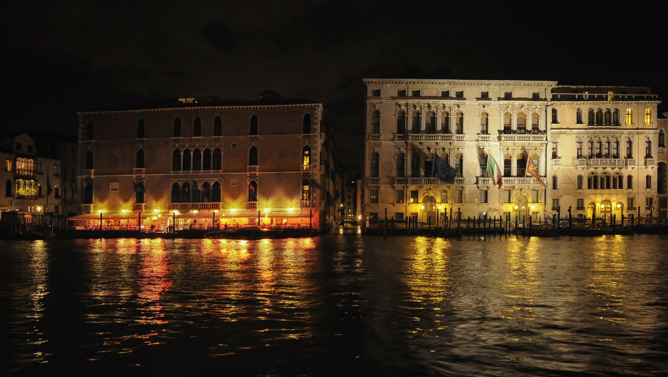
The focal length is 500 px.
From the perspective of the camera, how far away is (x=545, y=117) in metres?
45.8

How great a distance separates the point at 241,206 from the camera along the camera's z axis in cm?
4222

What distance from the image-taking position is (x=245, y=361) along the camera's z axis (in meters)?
7.74

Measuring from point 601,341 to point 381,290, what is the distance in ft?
20.3

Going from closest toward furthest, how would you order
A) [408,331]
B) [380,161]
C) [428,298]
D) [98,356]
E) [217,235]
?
[98,356] < [408,331] < [428,298] < [217,235] < [380,161]

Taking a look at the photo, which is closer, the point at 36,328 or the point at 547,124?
the point at 36,328

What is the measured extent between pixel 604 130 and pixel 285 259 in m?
37.9

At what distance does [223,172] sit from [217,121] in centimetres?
449

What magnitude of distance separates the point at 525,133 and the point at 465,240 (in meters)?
14.6

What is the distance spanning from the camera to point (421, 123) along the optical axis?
45.3m

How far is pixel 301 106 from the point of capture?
41.9 m

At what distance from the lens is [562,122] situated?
4750cm

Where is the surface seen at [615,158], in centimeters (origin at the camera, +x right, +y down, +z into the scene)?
(2649, -284, 4738)

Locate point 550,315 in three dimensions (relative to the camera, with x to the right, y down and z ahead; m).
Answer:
(4.67, 2.74, 10.85)

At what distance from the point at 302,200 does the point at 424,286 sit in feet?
89.9

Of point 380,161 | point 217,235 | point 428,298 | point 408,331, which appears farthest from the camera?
point 380,161

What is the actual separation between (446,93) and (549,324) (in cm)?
3768

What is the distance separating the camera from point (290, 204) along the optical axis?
41750 millimetres

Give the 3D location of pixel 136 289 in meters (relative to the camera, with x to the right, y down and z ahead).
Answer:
(-5.56, 2.86, 14.22)

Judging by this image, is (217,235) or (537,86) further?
(537,86)

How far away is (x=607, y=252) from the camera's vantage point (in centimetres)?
2591

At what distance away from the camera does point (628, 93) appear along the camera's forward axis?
159 feet

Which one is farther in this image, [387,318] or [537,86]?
[537,86]
